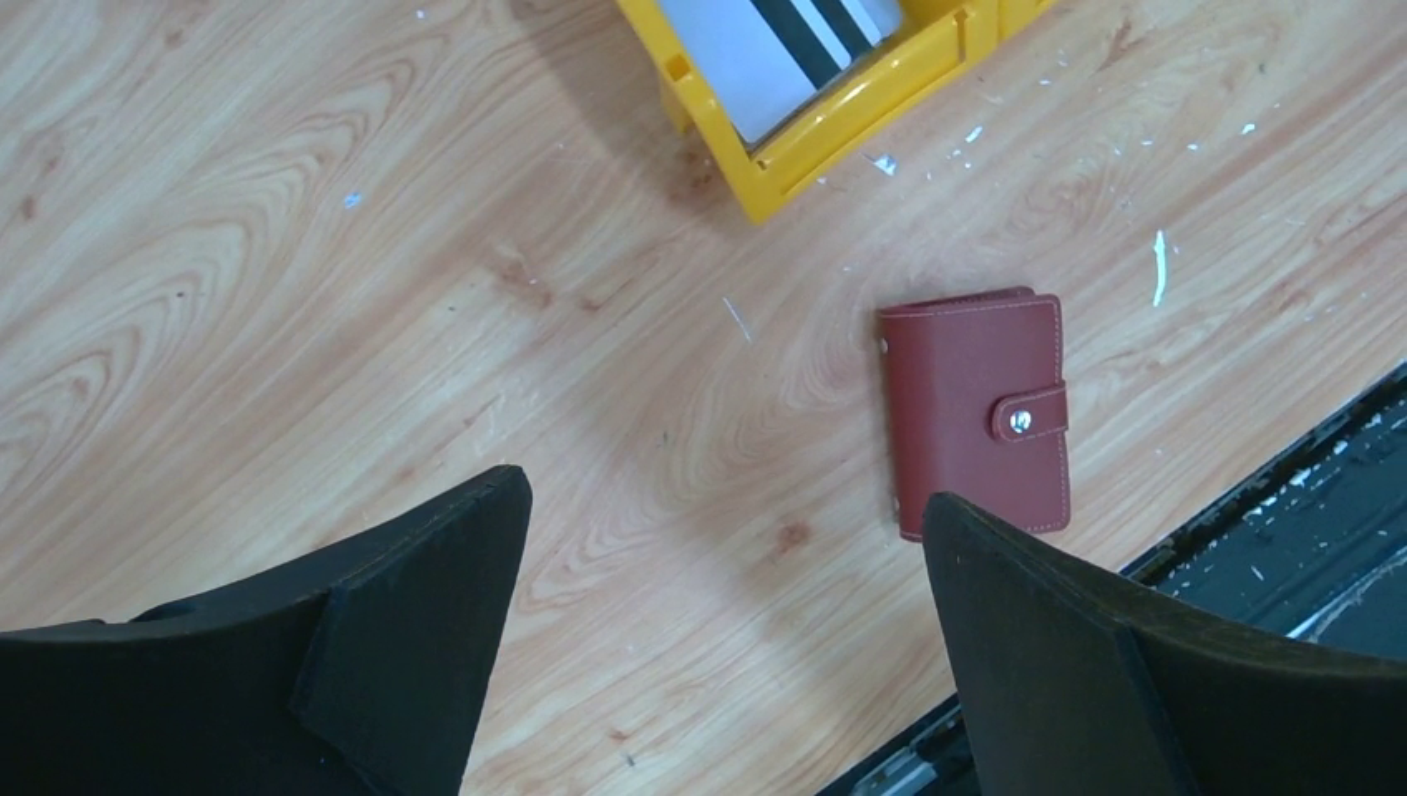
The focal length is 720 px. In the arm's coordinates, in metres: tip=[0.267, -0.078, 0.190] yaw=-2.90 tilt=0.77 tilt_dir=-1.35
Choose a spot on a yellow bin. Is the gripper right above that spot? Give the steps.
Yellow bin: at (949, 33)
Going straight down, the gripper lands at: (707, 405)
Offset right in the image ≈ 0.088 m
Offset up in the image ≈ 0.147 m
Image right, in the arm's axes = (cos(yaw), sin(yaw)) = (cos(-2.90), sin(-2.90)) = (-0.971, -0.239)
Image up, in the arm's axes = (-sin(yaw), cos(yaw)) = (0.239, -0.971)
Move = offset right × image right + offset up × image up = 0.088 × (-0.971, -0.239) + 0.147 × (0.239, -0.971) = (-0.050, -0.164) m
New position = tip + move = (0.267, -0.078) + (-0.050, -0.164) = (0.217, -0.242) m
Distance to move = √((-0.050)² + (-0.164)²) = 0.171 m
Lined up (within 0.02 m)? 0.171 ≥ 0.02, so no
